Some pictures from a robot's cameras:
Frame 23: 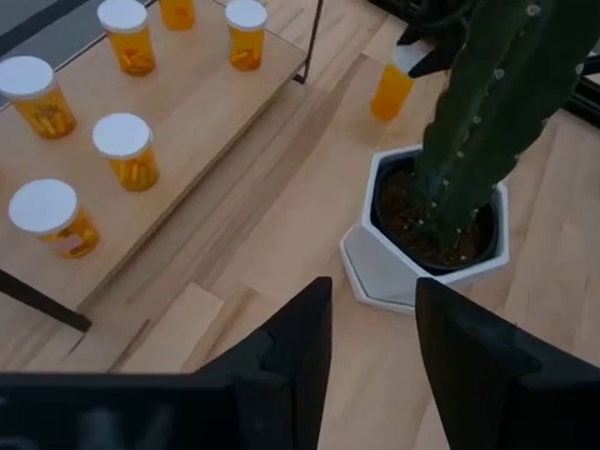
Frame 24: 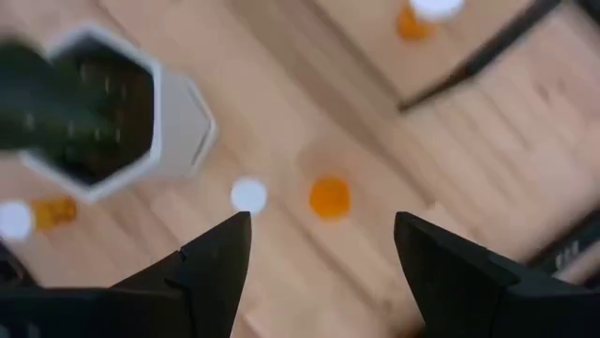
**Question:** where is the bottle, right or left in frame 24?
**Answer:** right

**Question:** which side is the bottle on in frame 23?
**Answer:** left

